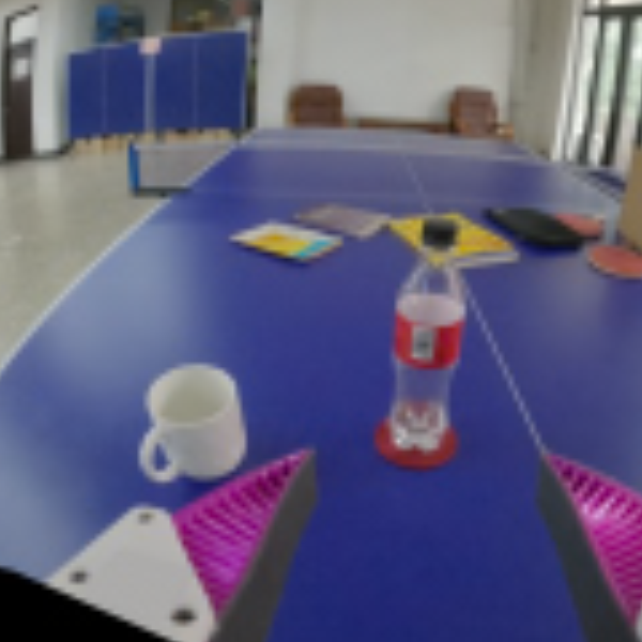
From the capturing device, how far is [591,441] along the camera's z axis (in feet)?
1.52

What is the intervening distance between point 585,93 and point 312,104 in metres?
3.62

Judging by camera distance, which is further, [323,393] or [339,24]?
[339,24]

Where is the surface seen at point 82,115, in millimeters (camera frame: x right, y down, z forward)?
(-3962, -3021, 6121)

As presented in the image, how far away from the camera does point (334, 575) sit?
14.03 inches

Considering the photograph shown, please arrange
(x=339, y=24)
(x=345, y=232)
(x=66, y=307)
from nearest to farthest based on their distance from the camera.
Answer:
(x=66, y=307), (x=345, y=232), (x=339, y=24)

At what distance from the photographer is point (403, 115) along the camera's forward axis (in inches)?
241.75

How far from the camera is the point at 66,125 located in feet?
21.81

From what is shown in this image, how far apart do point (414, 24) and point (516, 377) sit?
6.44m

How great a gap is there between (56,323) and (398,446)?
601 mm

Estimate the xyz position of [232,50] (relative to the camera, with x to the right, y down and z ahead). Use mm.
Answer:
(-1395, -3581, 5556)

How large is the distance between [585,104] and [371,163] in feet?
16.10

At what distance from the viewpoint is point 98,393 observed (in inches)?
22.18

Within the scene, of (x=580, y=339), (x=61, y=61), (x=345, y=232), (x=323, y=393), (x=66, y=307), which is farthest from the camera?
(x=61, y=61)

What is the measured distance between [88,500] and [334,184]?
125.1 centimetres

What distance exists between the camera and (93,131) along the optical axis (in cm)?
625.1

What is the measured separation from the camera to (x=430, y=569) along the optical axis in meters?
0.35

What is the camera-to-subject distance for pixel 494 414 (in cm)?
52.3

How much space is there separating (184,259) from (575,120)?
6.14 meters

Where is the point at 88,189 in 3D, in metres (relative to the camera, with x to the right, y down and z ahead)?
(-2.657, -1.336, 4.557)

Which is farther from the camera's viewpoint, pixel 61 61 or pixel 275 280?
pixel 61 61

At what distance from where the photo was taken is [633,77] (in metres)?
3.75
